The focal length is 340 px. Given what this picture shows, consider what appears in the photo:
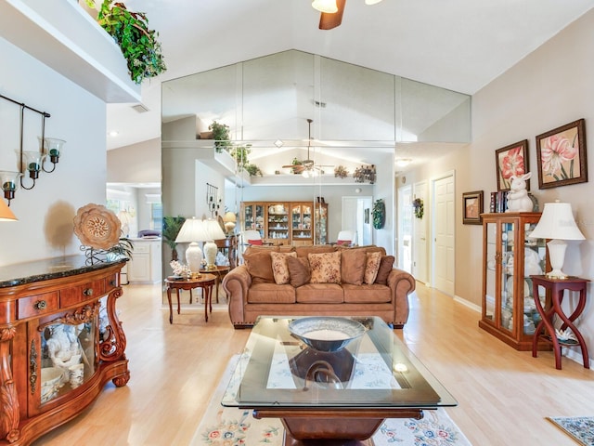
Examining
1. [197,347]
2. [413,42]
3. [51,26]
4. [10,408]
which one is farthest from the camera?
[413,42]

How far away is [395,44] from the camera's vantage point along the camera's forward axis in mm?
4086

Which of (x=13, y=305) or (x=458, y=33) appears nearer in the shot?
(x=13, y=305)

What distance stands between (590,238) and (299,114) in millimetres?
3801

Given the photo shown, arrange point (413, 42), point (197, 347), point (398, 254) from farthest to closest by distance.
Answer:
point (398, 254) → point (413, 42) → point (197, 347)

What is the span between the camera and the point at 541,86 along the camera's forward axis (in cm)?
342

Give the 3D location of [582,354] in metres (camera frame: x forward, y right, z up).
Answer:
(2.85, 2.42, -1.11)

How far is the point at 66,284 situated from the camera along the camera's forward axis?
1.95 metres

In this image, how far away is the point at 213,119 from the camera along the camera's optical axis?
4910 millimetres

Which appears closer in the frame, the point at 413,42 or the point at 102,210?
the point at 102,210

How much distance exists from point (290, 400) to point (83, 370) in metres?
1.51

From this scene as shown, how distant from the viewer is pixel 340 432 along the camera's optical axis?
1.59 metres

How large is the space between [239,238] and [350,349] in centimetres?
329

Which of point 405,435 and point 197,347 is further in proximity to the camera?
point 197,347

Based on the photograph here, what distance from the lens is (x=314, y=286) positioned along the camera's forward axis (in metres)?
3.91

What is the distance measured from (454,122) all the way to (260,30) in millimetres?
2993

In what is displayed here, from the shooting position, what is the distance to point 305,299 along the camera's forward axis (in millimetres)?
3822

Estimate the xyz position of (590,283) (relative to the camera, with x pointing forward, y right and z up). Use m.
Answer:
(2.87, 2.51, -0.52)

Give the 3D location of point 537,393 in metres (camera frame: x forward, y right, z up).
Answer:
(2.41, 1.72, -1.22)

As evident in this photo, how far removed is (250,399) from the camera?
1484mm

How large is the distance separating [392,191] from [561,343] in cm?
285

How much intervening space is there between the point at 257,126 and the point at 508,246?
11.8 feet

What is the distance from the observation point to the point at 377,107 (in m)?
5.03
